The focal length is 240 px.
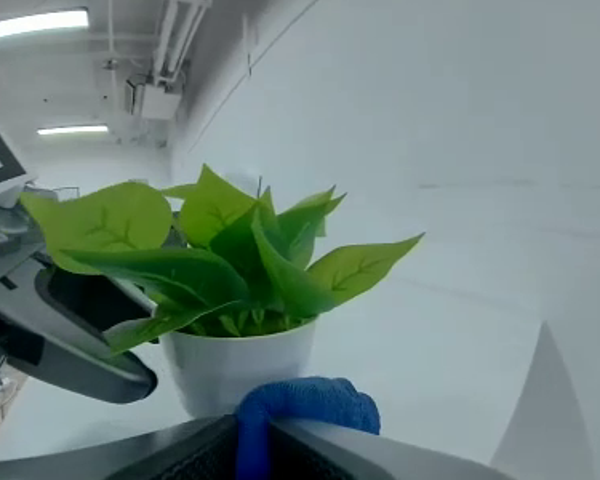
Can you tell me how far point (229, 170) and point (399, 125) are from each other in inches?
66.93

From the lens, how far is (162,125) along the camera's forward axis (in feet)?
15.48

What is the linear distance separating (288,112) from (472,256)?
1231 millimetres

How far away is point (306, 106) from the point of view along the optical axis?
128.6 cm

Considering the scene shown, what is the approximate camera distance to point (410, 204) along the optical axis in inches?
33.18

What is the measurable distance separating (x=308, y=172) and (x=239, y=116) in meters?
1.14

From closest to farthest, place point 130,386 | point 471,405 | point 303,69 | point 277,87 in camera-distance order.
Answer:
point 130,386 < point 471,405 < point 303,69 < point 277,87

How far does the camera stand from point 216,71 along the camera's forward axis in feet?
8.04

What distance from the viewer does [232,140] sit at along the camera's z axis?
7.005ft

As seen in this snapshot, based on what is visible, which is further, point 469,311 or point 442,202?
point 442,202

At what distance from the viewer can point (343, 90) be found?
106.5 cm

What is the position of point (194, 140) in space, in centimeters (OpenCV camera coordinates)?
(-149.5, -153.0, 335.9)

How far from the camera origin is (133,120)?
13.980ft

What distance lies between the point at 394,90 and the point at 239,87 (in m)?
1.62

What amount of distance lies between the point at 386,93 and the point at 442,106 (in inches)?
9.45

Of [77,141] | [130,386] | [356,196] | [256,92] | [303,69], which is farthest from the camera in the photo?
[77,141]

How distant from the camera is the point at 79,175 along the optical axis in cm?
418.1

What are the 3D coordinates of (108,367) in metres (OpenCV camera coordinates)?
(-0.103, 0.065, 0.094)

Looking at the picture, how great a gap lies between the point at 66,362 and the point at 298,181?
135.1cm

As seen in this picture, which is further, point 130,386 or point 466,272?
point 466,272

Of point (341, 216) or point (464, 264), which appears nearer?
point (464, 264)

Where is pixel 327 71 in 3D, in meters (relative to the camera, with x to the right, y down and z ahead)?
(0.151, -0.831, 1.135)

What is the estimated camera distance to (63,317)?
0.306ft
